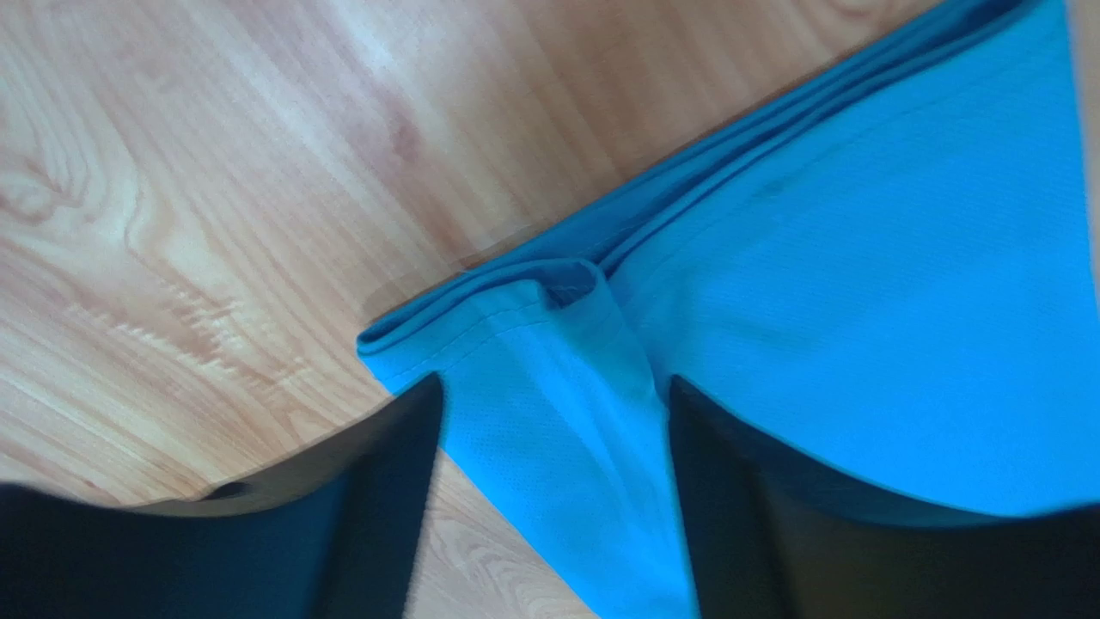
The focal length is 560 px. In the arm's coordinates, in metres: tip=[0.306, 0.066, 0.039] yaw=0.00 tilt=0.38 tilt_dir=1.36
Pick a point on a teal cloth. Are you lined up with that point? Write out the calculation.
Teal cloth: at (878, 284)
Going straight down, the gripper lands at: (549, 342)
Offset right in the picture ≈ 0.103 m
Offset up in the picture ≈ 0.014 m
Picture right, in the arm's axes = (cos(yaw), sin(yaw)) = (cos(0.00), sin(0.00)) = (1.000, 0.000)
Picture up, in the arm's axes = (-sin(yaw), cos(yaw)) = (0.000, 1.000)
Move = offset right · picture right + offset up · picture up = 0.103 · (1.000, 0.000) + 0.014 · (0.000, 1.000) = (0.103, 0.014) m
Target = tip + move = (0.306, 0.066) + (0.103, 0.014) = (0.409, 0.080) m
Length of the move = √(0.103² + 0.014²) = 0.104 m
Lined up (within 0.02 m)? 0.104 ≥ 0.02, so no
